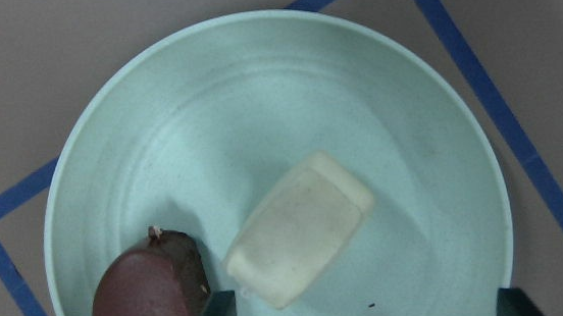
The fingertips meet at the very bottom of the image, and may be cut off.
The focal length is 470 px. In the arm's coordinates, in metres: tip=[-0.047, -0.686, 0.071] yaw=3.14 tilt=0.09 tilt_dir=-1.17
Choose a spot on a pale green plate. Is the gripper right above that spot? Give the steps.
Pale green plate: at (192, 133)
Going straight down, the gripper lands at: (358, 255)
Error right in the image: about -0.077 m
Error up in the image: about 0.058 m
Image right, in the arm's axes = (cos(yaw), sin(yaw)) = (cos(3.14), sin(3.14)) = (-1.000, 0.002)
Image up, in the arm's axes = (-sin(yaw), cos(yaw)) = (-0.002, -1.000)
Move = error right * image right + error up * image up = -0.077 * (-1.000, 0.002) + 0.058 * (-0.002, -1.000) = (0.077, -0.058) m
Goal = tip + move = (-0.047, -0.686) + (0.077, -0.058) = (0.030, -0.744) m
Length of the move = sqrt(0.077^2 + (-0.058)^2) = 0.096 m
Lined up (within 0.02 m)? 0.096 >= 0.02, so no
